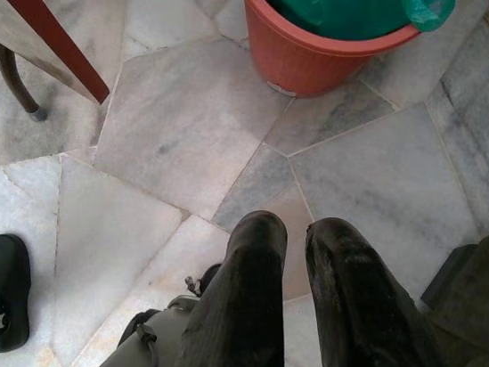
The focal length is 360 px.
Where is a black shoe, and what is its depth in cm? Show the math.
Pixel: (4, 289)
Edges: (6, 233), (6, 351)
Apparent span = 351 - 233 = 118 px
True span ~ 19.2 cm
Distance = focal length * true span / apparent span = 360 * 19.2 / 118 = 58.6 cm
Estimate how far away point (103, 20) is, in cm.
62.5
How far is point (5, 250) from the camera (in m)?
0.59
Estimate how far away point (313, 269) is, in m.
0.09
